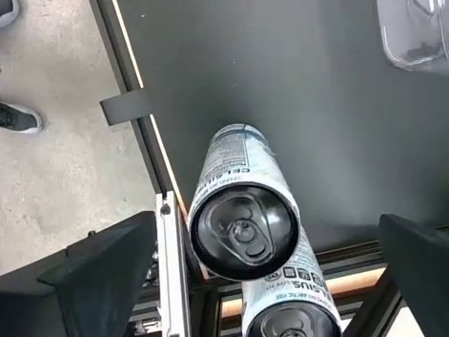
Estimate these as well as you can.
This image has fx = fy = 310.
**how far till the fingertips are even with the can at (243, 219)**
Looks like 4.6 centimetres.

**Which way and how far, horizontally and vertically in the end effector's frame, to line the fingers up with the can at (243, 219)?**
Go 0.8 centimetres to the left and 2.5 centimetres down.

